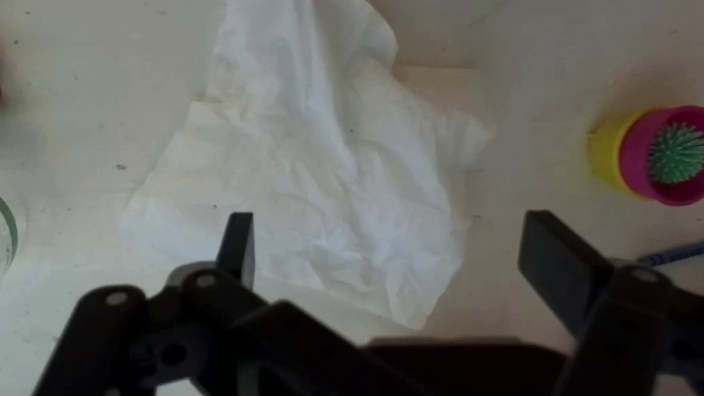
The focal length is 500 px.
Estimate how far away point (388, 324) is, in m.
0.33
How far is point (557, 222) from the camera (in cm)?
14.6
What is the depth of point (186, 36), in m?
0.27
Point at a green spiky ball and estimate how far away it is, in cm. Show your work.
Position in the image: (679, 152)
Edge pixels: (678, 123), (678, 182)
Apparent size = 182 - 123 = 59 px
Physical size ≈ 3.7 cm
Depth = focal length · physical size / apparent size = 500 · 3.7 / 59 = 31.4 cm
